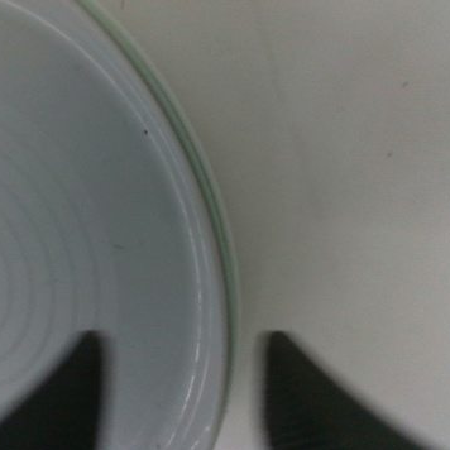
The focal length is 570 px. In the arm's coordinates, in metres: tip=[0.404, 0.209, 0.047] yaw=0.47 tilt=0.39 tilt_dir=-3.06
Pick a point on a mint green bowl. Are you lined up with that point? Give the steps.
Mint green bowl: pixel (216, 240)
Where the gripper would land: (222, 322)
Error right in the picture ≈ -0.002 m
Error up in the picture ≈ 0.023 m
Picture right, in the arm's axes = (cos(yaw), sin(yaw)) = (cos(0.47), sin(0.47)) = (0.892, 0.453)
Picture up, in the arm's axes = (-sin(yaw), cos(yaw)) = (-0.453, 0.892)
Move = error right × picture right + error up × picture up = -0.002 × (0.892, 0.453) + 0.023 × (-0.453, 0.892) = (-0.012, 0.020) m
New position = tip + move = (0.404, 0.209) + (-0.012, 0.020) = (0.392, 0.229) m
Length of the move = √((-0.012)² + 0.020²) = 0.023 m
Lined up (within 0.02 m)? 0.023 ≥ 0.02, so no
